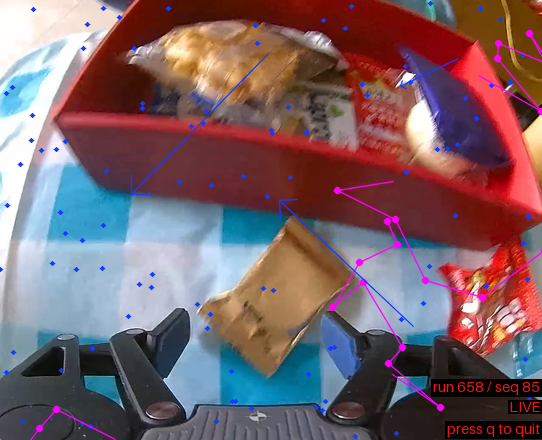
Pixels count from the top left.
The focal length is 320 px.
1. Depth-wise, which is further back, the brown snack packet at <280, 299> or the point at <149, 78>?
The point at <149, 78>
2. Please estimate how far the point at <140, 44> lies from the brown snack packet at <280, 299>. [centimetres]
18.4 cm
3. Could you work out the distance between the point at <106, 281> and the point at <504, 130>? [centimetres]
28.2 cm
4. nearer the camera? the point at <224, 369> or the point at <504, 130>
The point at <224, 369>
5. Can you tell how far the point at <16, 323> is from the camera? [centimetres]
13.5 cm
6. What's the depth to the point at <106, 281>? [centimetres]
15.5 cm
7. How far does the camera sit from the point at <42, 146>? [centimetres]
17.9 cm
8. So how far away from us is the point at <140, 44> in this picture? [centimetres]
17.6 cm
